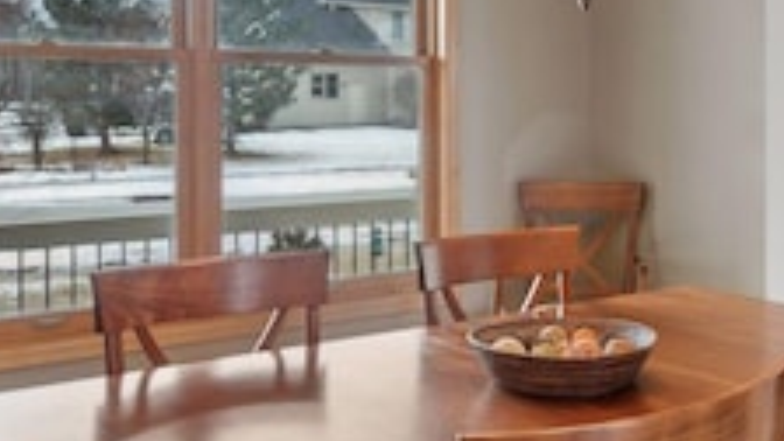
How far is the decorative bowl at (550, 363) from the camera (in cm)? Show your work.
Endpoints: (467, 341), (657, 341)
True span ~ 31.4 cm
Apparent span = 657 - 467 = 190 px
Focal length ~ 1080 px
Distance from the camera = focal length * true span / apparent span = 1080 * 31.4 / 190 = 178.5 cm
